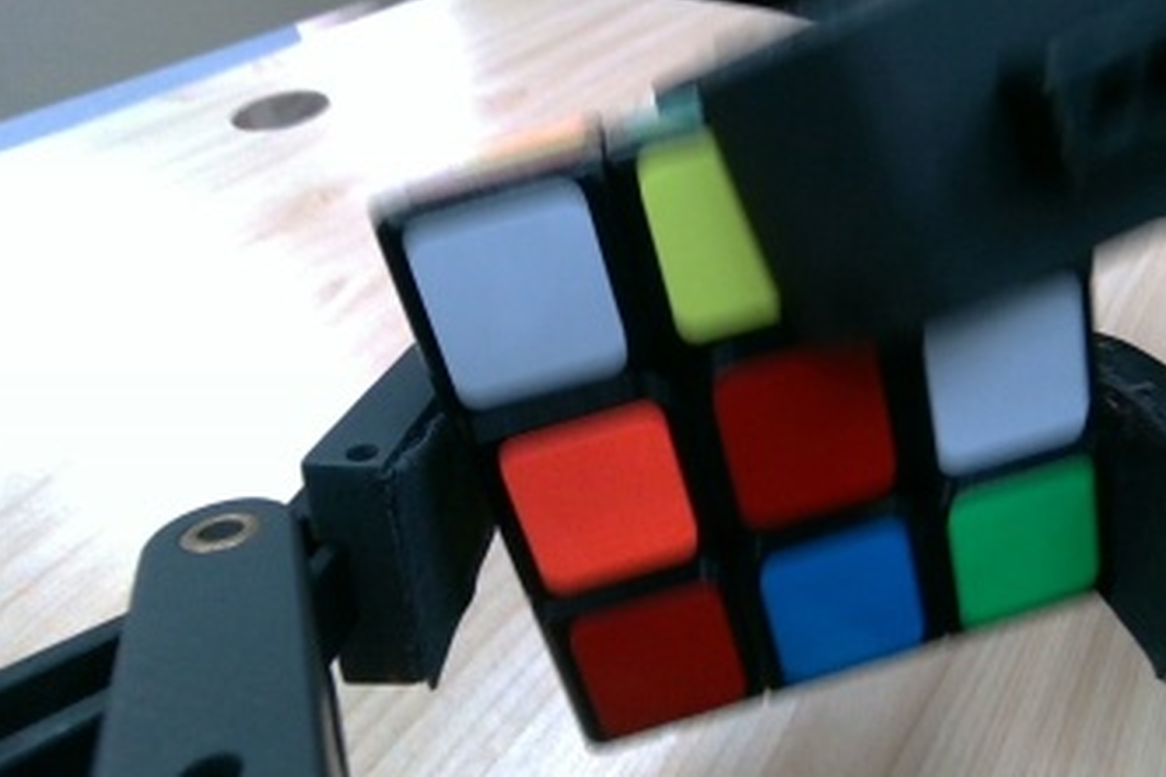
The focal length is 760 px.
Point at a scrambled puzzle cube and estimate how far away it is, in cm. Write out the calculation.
Location: (786, 505)
Edge pixels: (687, 116), (868, 661)
Size in the image = sqrt((868 - 687)**2 + (661 - 116)**2) = 574 px
Physical size ~ 5.7 cm
Depth = focal length * physical size / size in the image = 760 * 5.7 / 574 = 7.5 cm
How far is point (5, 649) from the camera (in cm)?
17.3
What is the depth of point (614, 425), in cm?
6.6
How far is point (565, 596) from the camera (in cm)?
7.4
